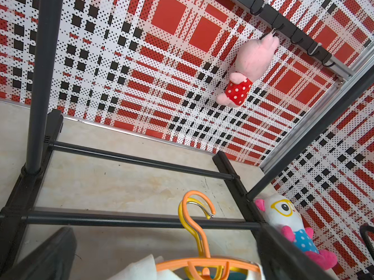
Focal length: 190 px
sensor-to-spot at (232, 84) distance: 550 mm
the spot at (321, 200) z distance from camera: 770 mm
closest to lens, the spot at (226, 95) or the spot at (335, 244): the spot at (226, 95)
the spot at (6, 27) depth: 373 mm
which farther the spot at (192, 85) vs the spot at (13, 120): the spot at (192, 85)
distance the spot at (226, 95) to the spot at (6, 27): 563 mm
